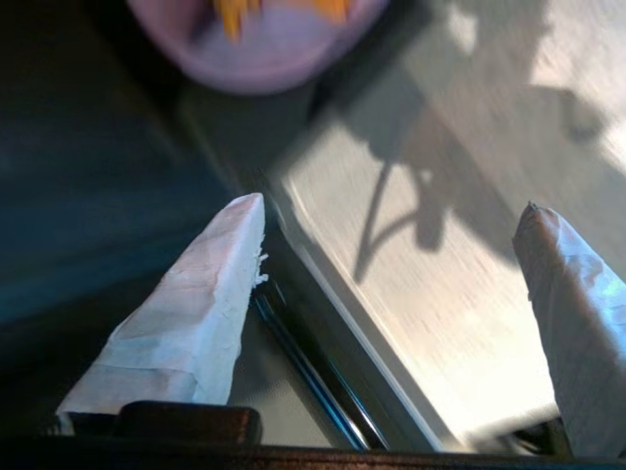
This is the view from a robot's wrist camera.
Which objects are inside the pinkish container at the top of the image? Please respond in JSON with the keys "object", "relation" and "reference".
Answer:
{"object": "orange-yellow items", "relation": "in", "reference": "pinkish container"}
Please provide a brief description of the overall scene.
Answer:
Two gripper fingers wrapped in pale material extend into view above a light-coloured surface that is partly sunlit and crossed by dark shadows. A rounded pinkish container holding orange-yellow items is partly visible at the top, and the left side of the scene is dark.
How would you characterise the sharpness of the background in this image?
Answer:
Blurry, with apparent motion blur.
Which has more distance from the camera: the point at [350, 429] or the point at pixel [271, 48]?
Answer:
The point at [350, 429].
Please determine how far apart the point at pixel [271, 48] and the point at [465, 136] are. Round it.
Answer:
12 cm.
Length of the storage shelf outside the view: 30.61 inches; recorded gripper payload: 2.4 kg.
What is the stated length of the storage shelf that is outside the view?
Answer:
30.61 inches
